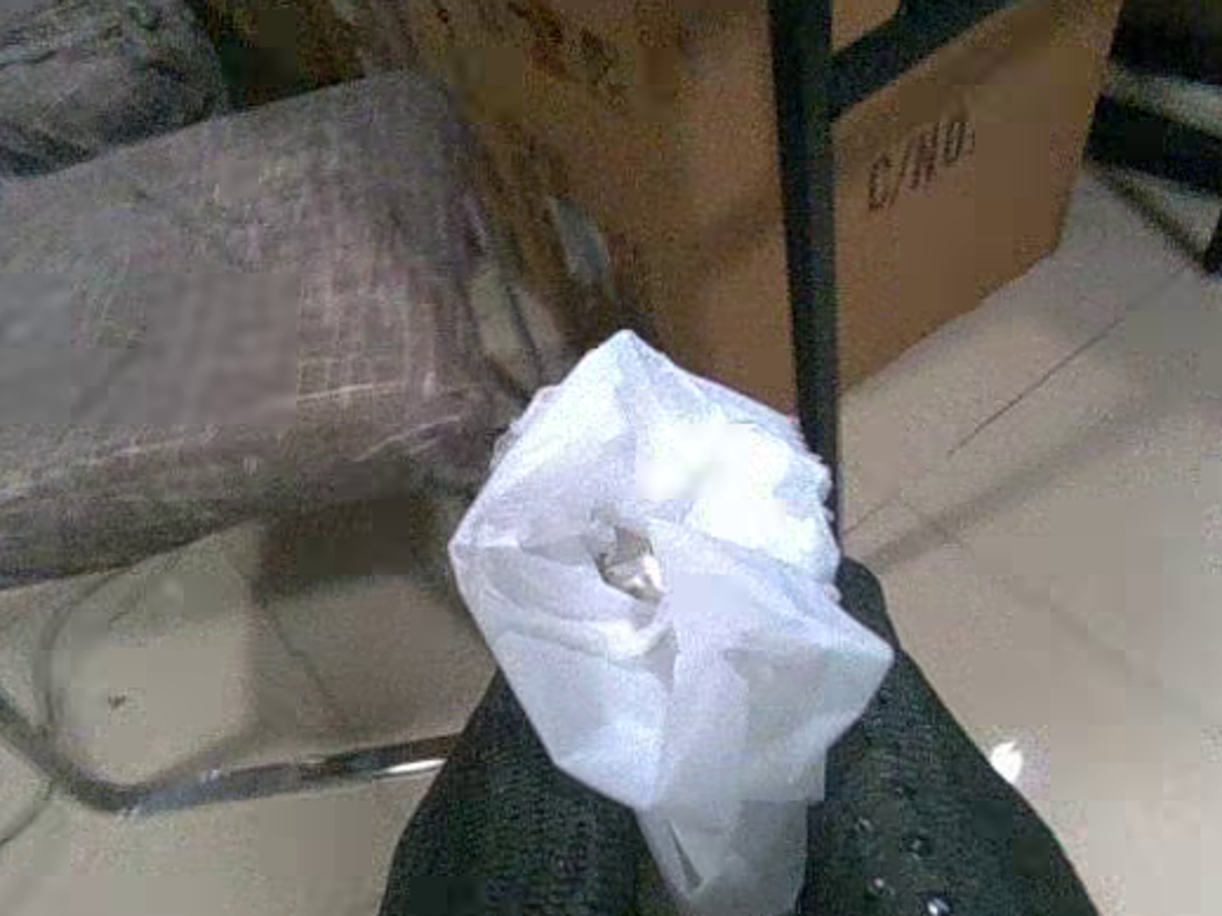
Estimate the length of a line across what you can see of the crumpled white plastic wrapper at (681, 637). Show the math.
Physical size ~ 2.6 cm
Opposite edges: (545, 744), (829, 523)
Size in the image = sqrt((829 - 545)**2 + (744 - 523)**2) = 360 px
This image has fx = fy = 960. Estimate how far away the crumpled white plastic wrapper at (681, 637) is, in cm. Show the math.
Depth = focal length * physical size / size in the image = 960 * 2.6 / 360 = 6.9 cm
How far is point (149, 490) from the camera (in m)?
0.501
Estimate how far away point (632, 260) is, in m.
0.834
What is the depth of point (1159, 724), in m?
0.724
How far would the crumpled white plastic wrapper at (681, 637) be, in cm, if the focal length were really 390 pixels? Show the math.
Depth = focal length * physical size / size in the image = 390 * 2.6 / 360 = 2.8 cm
